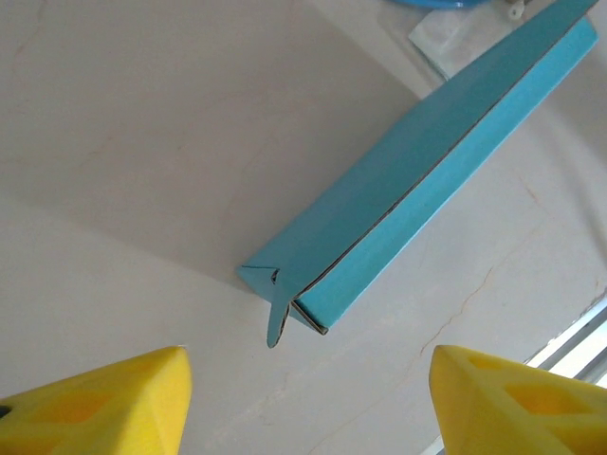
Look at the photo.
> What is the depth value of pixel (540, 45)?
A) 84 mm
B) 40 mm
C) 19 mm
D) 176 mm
D)
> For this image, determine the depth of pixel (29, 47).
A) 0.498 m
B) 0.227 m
B)
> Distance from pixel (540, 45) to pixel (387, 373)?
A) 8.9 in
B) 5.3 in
A)
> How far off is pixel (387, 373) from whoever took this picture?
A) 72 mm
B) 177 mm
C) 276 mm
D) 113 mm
C)
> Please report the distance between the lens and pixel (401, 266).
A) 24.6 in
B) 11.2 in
B)
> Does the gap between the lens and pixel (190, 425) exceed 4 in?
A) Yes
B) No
A)
